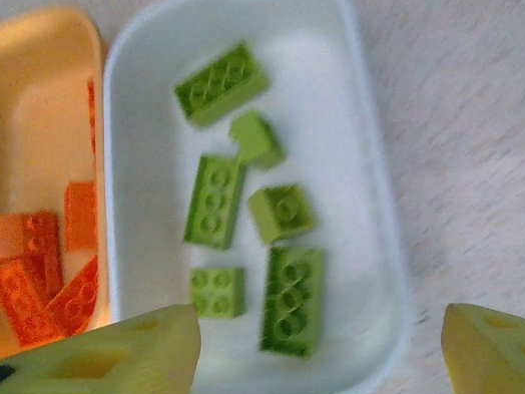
Seen from the camera, which direction should I sweep my arm to get from the orange brick near [79, 193] over to the lime green lego near [233, 79]: left or right? Right
Scanning upward from the bottom edge of the image, which of the lime green lego near [233, 79] or the orange brick near [79, 193] do you hit last? The lime green lego
If someone pokes the right side of the lime green lego near [233, 79] from the camera's perspective, does it slide closer or farther with respect to the orange brick near [79, 193]? Closer
If a scanner read this picture from top to bottom, which of the orange brick near [79, 193] or the lime green lego near [233, 79] would get scanned last? The orange brick
